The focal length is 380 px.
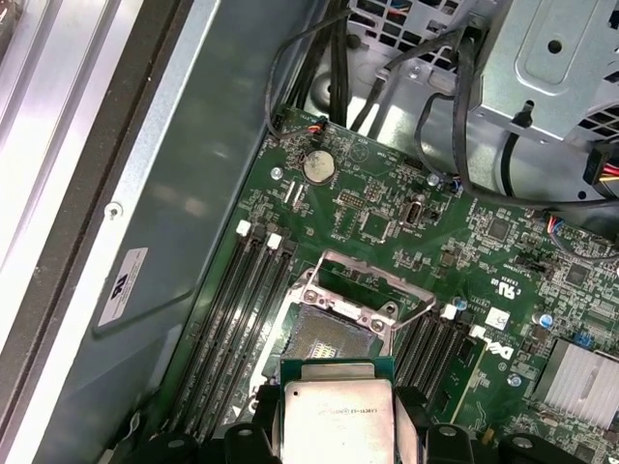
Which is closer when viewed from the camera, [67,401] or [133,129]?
[133,129]

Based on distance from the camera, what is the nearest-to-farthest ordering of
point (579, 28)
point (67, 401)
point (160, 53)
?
1. point (160, 53)
2. point (67, 401)
3. point (579, 28)

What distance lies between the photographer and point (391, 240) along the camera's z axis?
9.74 inches

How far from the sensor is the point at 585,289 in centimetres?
24.4

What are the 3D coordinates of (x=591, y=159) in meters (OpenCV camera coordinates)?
(0.157, -0.043, 0.211)

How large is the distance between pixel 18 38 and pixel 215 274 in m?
0.219

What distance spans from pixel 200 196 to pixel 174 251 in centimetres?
2.9

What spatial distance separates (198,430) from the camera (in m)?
0.250

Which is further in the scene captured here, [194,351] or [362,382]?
[194,351]

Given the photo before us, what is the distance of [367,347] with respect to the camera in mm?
246

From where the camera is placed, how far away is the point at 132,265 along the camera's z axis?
14.2 cm

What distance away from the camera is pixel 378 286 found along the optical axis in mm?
248

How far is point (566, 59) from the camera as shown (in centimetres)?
16.4

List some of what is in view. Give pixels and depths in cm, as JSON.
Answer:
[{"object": "green motherboard", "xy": [474, 272], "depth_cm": 24.6}]

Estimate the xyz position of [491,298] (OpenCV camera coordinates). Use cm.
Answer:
(11.8, 4.0, 24.6)

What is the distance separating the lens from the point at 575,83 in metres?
0.165

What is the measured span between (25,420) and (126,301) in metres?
0.054

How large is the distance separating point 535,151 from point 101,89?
11.93 inches
